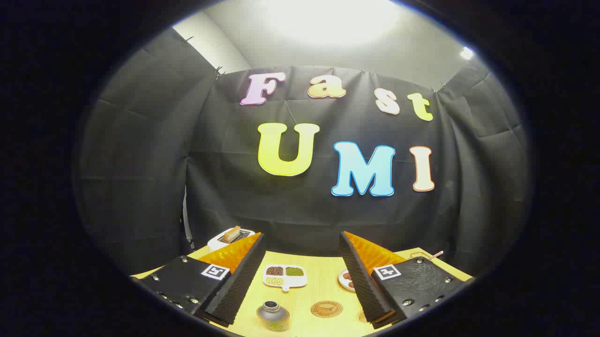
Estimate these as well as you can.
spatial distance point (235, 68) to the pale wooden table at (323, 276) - 1678 millimetres
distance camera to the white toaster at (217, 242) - 395 millimetres
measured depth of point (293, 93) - 775 millimetres
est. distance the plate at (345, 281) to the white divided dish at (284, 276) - 208 millimetres
